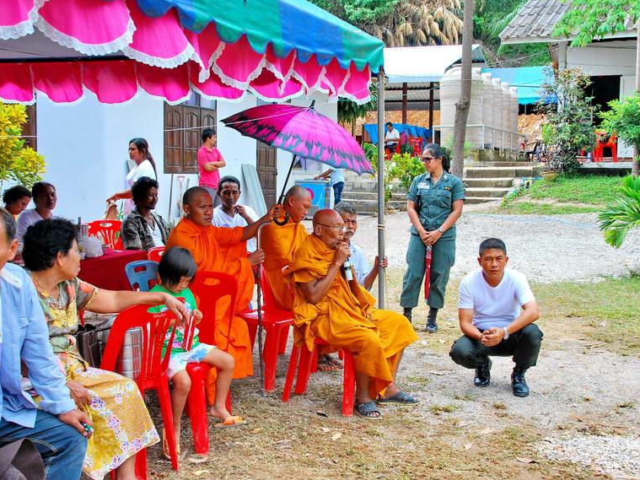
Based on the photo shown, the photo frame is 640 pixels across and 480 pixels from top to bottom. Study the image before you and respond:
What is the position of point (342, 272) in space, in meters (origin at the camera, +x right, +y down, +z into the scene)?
(0.15, 0.21, 4.52)

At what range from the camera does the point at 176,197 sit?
12.1 meters

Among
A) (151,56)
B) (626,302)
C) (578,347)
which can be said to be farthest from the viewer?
(626,302)

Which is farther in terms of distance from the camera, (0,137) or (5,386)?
(0,137)

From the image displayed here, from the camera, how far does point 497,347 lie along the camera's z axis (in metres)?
4.75

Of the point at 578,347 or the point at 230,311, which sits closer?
the point at 230,311

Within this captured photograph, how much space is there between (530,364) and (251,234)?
213 centimetres

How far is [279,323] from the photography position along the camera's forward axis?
15.2 feet

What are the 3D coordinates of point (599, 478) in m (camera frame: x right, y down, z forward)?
(1.39, 1.19, 3.45)

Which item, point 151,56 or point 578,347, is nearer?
point 151,56

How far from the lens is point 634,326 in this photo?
6.52 metres

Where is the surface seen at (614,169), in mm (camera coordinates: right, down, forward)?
(6781, -1632, 15943)

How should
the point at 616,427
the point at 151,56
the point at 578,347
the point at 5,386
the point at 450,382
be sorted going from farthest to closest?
the point at 578,347 → the point at 450,382 → the point at 616,427 → the point at 151,56 → the point at 5,386

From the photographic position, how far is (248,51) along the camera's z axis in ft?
13.3

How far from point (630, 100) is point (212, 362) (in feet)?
41.7

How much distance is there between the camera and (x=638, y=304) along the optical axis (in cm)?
739

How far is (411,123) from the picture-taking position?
30.5 m

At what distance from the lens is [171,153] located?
12.0m

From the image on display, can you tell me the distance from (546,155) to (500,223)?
4544 mm

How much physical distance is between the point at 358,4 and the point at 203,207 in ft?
77.6

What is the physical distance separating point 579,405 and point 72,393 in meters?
3.23

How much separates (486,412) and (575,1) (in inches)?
333

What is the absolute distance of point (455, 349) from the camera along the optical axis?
4742mm
